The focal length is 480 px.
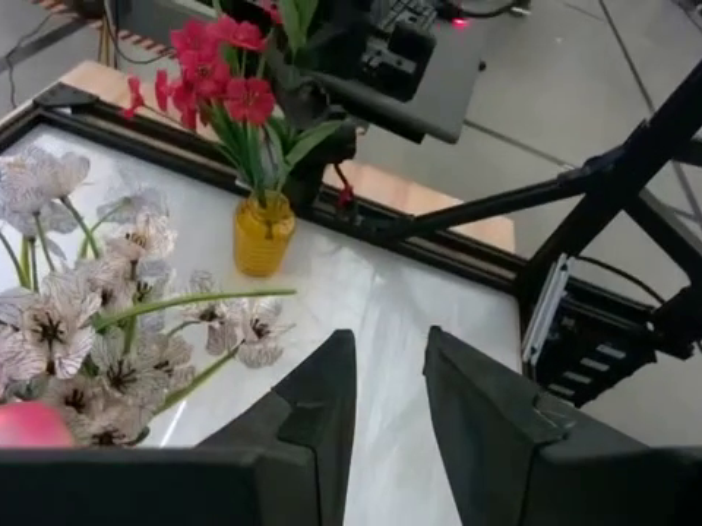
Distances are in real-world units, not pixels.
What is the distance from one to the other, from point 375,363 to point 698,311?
0.48m

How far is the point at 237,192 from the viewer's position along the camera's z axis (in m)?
0.67

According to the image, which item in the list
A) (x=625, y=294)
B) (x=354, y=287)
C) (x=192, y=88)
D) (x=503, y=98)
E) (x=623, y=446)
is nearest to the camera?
(x=623, y=446)

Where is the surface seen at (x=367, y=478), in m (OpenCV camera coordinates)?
(0.017, 0.216, 0.471)

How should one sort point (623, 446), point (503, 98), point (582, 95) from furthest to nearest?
point (582, 95) → point (503, 98) → point (623, 446)

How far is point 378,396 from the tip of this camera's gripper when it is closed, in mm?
446

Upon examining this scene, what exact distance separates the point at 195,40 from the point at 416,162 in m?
2.12

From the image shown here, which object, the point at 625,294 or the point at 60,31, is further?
the point at 60,31

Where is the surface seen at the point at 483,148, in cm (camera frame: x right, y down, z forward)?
(75.5, -65.4, 270.4)

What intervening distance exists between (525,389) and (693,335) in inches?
30.90

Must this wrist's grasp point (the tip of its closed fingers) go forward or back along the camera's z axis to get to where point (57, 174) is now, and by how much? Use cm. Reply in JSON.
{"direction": "forward", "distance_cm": 7.5}

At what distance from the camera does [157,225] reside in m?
0.19

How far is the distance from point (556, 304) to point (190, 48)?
538 millimetres

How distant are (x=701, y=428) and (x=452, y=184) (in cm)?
145.0

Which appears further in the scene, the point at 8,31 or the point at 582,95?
the point at 582,95

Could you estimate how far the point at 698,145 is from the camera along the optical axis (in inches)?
20.55

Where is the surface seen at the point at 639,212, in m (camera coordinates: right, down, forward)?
(0.359, -0.063, 0.585)

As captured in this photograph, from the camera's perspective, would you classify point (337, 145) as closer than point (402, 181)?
Yes

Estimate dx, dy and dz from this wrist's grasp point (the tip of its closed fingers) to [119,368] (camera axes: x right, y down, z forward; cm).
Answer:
(-9.4, 1.8, 6.0)

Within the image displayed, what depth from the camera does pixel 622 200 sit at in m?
0.56

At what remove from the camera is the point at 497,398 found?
72 millimetres

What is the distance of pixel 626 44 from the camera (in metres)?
4.46

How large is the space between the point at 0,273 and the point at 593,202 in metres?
0.68

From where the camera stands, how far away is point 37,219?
0.637 feet

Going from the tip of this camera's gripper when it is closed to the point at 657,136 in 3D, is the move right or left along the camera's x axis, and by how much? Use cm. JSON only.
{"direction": "right", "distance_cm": 31.7}

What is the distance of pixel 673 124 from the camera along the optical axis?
0.49 metres

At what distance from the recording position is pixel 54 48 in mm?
2183
